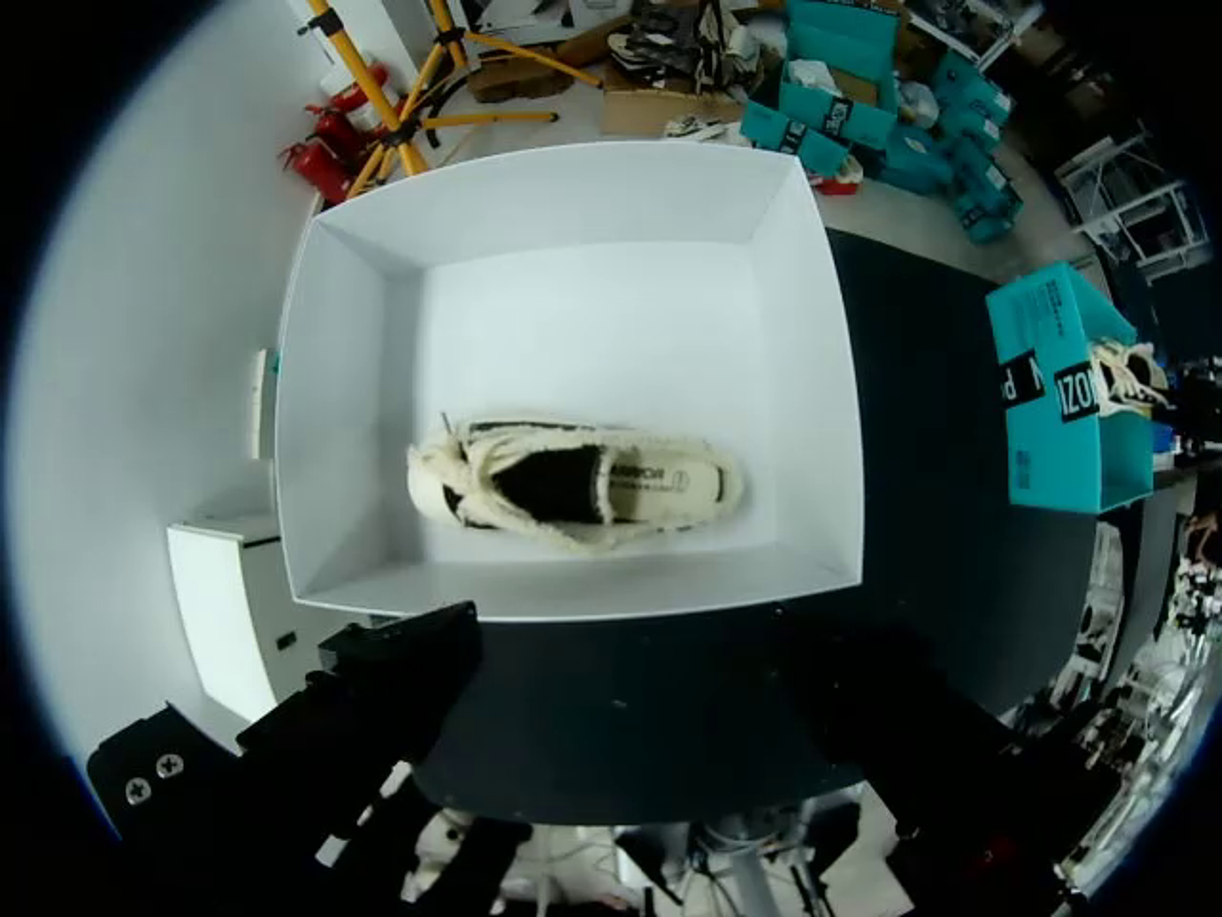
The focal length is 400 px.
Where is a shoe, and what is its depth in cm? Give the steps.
Location: (566, 486)
Opposite edges: (568, 550), (578, 426)
Size in the image = √((578 − 568)² + (550 − 426)²) = 124 px
True size ≈ 8.3 cm
Depth = focal length × true size / size in the image = 400 × 8.3 / 124 = 26.8 cm
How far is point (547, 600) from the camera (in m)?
0.235
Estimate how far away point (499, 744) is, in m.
0.346
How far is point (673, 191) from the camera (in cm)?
25.8
